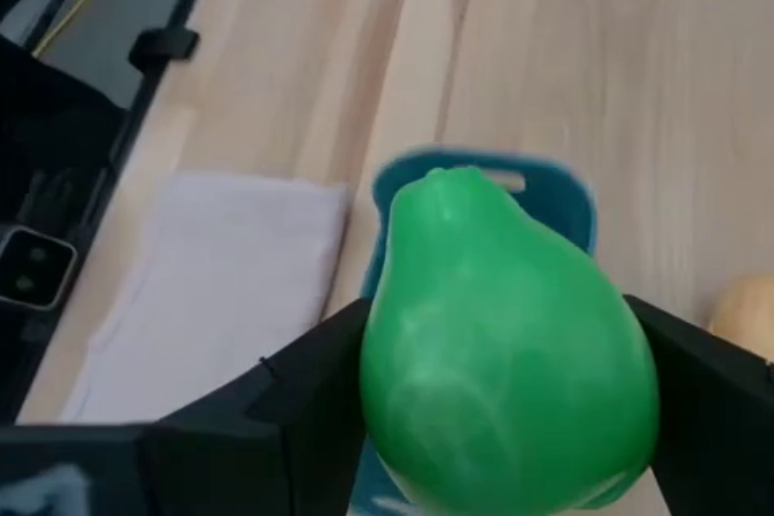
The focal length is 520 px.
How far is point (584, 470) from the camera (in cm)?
6.9
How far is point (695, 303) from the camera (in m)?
0.24
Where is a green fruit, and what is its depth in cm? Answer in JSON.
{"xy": [508, 376], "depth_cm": 6.8}
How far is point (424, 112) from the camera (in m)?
0.32
